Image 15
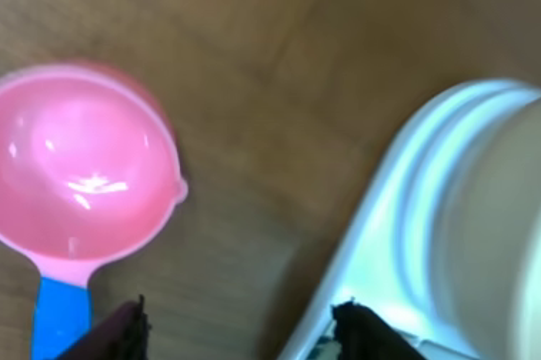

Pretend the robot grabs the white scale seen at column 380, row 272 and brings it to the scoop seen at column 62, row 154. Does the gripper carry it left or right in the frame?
left

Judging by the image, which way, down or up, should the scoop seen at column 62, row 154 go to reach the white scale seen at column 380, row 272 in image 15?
down

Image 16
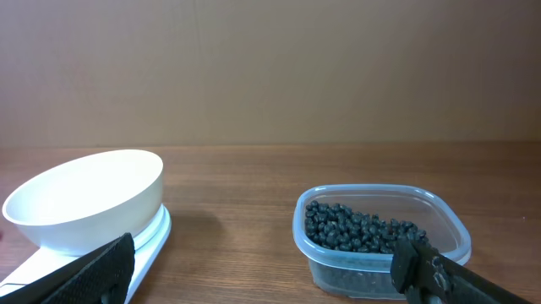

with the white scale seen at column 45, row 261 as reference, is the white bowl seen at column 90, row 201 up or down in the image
up

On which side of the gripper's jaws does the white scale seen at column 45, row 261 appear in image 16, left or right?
left

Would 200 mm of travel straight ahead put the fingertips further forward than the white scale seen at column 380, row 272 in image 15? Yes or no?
yes

